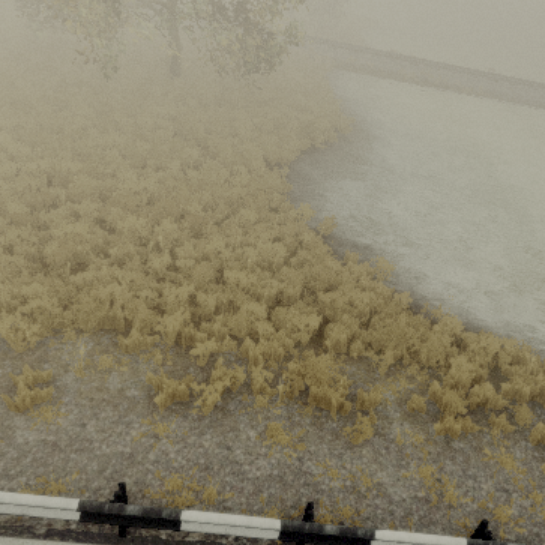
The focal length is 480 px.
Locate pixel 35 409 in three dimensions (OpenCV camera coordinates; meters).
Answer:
(-3.23, 1.89, 7.01)

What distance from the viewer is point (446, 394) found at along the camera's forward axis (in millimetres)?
7425

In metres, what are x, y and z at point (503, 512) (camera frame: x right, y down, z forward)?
(3.10, 3.21, 6.09)

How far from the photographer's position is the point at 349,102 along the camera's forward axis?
24007 millimetres

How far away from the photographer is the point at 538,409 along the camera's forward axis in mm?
7915

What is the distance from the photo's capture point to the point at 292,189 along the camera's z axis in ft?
47.7

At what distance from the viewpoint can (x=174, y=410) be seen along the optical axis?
23.6ft

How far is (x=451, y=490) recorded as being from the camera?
628 centimetres

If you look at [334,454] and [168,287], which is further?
[168,287]

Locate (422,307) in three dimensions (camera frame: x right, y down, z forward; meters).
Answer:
(3.37, 0.76, 10.38)

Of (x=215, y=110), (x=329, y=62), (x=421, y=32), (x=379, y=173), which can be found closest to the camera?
(x=379, y=173)

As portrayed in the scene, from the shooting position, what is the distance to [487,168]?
758 inches

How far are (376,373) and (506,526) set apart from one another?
3021 mm

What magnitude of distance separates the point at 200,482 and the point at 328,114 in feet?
54.8

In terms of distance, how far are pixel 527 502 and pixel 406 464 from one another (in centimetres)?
177

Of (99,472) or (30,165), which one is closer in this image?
(99,472)

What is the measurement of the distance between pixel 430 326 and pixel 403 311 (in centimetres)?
80

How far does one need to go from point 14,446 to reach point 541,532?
7010 millimetres

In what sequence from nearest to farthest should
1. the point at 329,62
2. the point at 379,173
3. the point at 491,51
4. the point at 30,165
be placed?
1. the point at 30,165
2. the point at 379,173
3. the point at 329,62
4. the point at 491,51

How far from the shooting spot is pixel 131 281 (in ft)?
32.6

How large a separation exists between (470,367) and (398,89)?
24.9 m

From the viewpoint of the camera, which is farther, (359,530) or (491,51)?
(491,51)

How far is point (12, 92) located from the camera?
16149 millimetres
